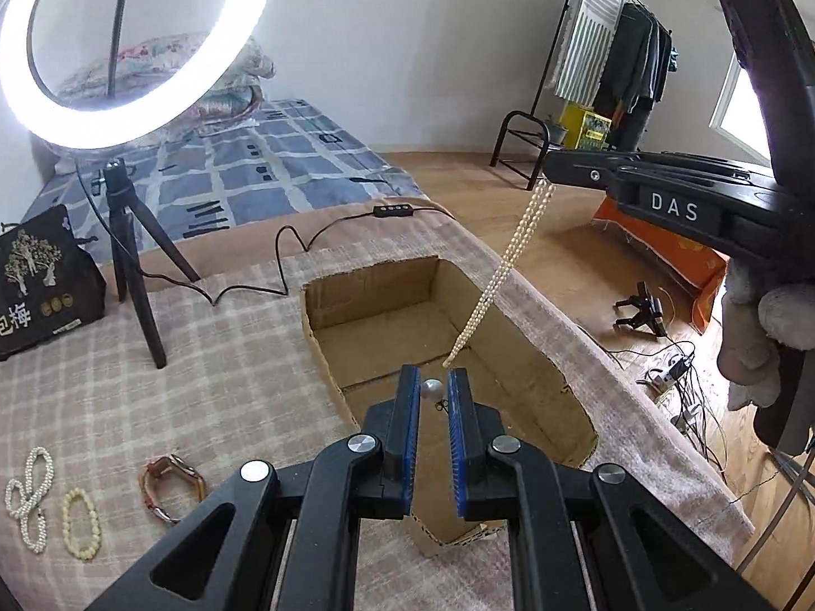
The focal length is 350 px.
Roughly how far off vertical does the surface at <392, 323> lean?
88°
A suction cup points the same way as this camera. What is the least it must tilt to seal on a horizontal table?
47°
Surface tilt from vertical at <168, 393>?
90°
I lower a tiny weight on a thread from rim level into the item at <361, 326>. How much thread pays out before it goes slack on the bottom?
5.6 cm
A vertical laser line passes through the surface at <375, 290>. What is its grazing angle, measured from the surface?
12°
